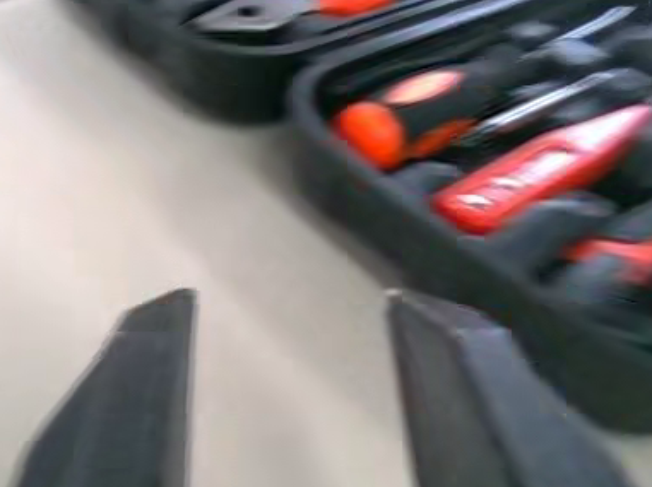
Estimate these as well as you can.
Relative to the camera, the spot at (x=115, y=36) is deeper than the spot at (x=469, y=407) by 16.9 cm.
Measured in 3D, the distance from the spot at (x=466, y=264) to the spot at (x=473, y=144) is 6.2 cm.
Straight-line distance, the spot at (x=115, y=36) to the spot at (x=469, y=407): 21.4 cm.
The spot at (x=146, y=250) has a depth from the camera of 18.0 cm.
